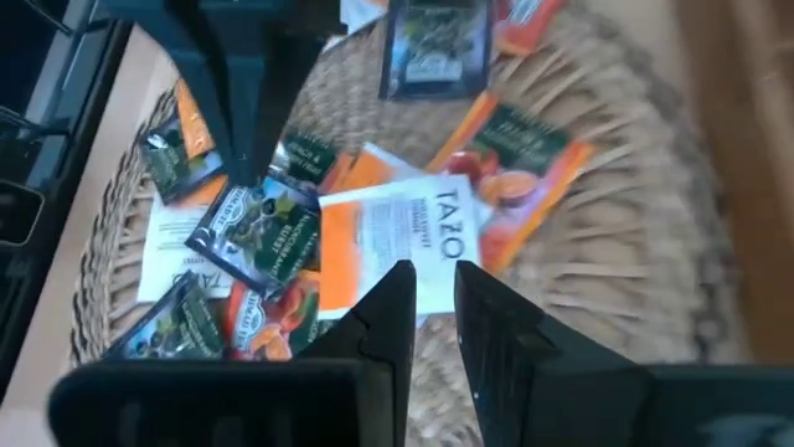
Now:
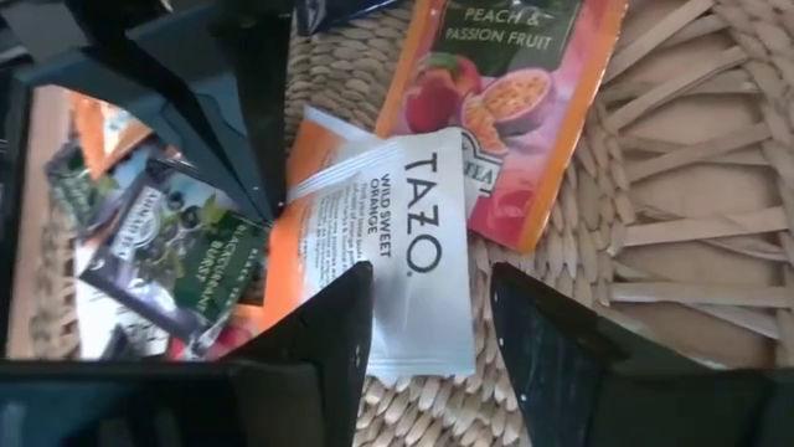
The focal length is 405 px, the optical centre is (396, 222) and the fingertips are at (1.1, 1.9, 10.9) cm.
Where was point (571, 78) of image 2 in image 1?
[548, 185]
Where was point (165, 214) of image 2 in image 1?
[251, 202]
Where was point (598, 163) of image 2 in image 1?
[556, 226]
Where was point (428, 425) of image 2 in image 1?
[426, 366]
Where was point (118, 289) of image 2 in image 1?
[212, 254]
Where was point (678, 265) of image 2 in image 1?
[588, 288]
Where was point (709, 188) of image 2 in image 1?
[610, 249]
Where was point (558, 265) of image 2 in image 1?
[524, 278]
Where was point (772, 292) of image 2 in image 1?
[633, 309]
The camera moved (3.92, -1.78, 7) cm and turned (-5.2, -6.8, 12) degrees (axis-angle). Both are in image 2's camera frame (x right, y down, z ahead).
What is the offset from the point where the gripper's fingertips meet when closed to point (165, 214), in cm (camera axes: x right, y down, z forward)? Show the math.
Match in image 1: (251, 202)
Lens distortion: small
Corrected for the turn = (251, 202) rotated by (5.2, 6.8, -12) degrees = (298, 191)
Shift in x = 298 - 165 = 133 px
Pixels from centre = 298 - 396 = -98 px
Depth = (focal length × move right - pixels from centre × move ahead) / shift = (405 × 3.92 - (-98) × 7) / 133 = (1587.6 - (-686)) / 133 = 2273.6 / 133 = 17.1 cm
Right of the camera ≈ -9.9 cm
Down from the camera ≈ -0.4 cm
From the fingertips = (right, down, depth) - fingertips = (-9.9, -0.4, 17.1) - (1.1, 1.9, 10.9) = (-11.0, -2.3, 6.2) cm
If I closed now, would that point be between the fingertips? no
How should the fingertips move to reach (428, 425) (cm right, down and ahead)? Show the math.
Match in image 1: (426, 366)
Lens distortion: small
Corrected for the turn = (426, 366) rotated by (5.2, 6.8, -12) degrees = (499, 314)
Shift in y = 314 - 425 = -111 px
Pixels from centre = 314 - 222 = 92 px
Depth = (focal length × move down - pixels from centre × move ahead) / shift = (405 × (-1.78) - 92 × 7) / (-111) = (-720.9 - 644) / (-111) = -1364.9 / (-111) = 12.3 cm
Right of the camera = (x - centre x) × depth / focal length = (428 - 396) × 12.3 / 405 = 1.0 cm
Down from the camera = (y - centre y) × depth / focal length = (425 - 222) × 12.3 / 405 = 6.2 cm
From the fingertips = (right, down, depth) - fingertips = (1.0, 6.2, 12.3) - (1.1, 1.9, 10.9) = (-0.1, 4.3, 1.4) cm
If I closed now, would that point be between the fingertips? no
